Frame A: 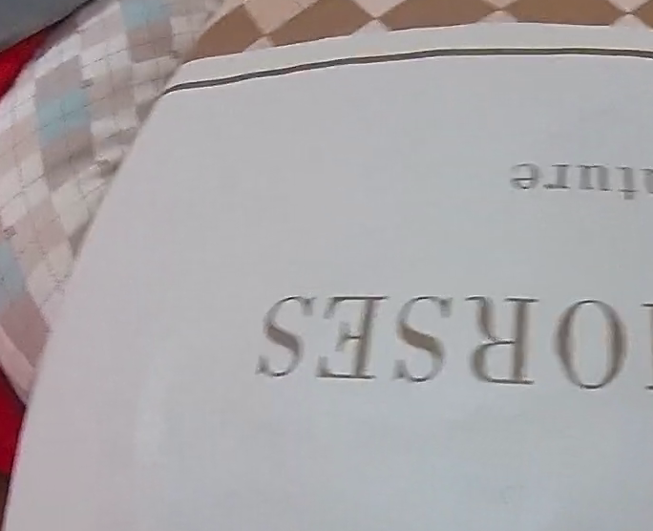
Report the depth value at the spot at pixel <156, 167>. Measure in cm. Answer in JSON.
{"estimate_cm": 26.9}

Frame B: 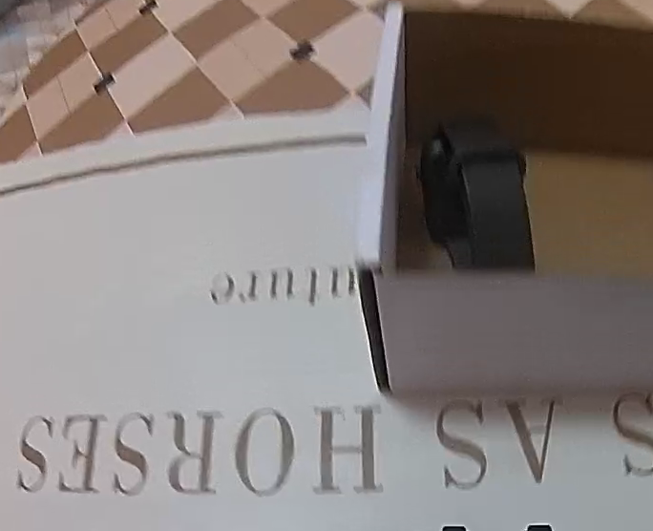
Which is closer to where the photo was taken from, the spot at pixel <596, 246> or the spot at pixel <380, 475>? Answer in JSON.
{"estimate": "spot at pixel <380, 475>"}

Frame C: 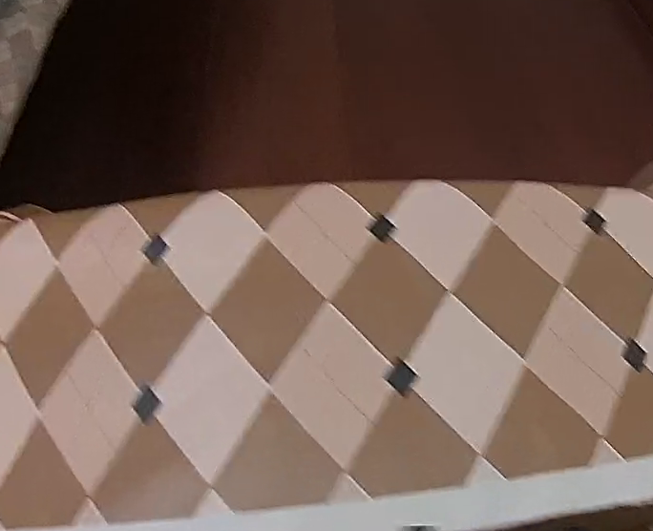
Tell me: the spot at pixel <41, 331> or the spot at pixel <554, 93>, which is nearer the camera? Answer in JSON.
{"estimate": "spot at pixel <41, 331>"}

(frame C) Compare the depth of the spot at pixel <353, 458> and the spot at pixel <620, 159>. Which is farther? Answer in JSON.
{"estimate": "spot at pixel <620, 159>"}

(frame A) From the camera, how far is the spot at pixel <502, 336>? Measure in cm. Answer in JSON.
{"estimate_cm": 16.6}

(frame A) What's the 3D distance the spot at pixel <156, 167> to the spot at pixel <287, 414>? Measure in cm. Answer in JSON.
{"estimate_cm": 14.9}

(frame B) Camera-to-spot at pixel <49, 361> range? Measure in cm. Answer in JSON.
{"estimate_cm": 22.2}

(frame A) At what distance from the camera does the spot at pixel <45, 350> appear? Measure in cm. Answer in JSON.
{"estimate_cm": 23.5}

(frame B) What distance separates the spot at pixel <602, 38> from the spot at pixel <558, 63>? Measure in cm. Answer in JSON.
{"estimate_cm": 2.0}

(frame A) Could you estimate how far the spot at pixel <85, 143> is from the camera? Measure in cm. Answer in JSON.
{"estimate_cm": 29.1}

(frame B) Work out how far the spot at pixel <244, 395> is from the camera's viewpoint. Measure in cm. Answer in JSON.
{"estimate_cm": 19.9}

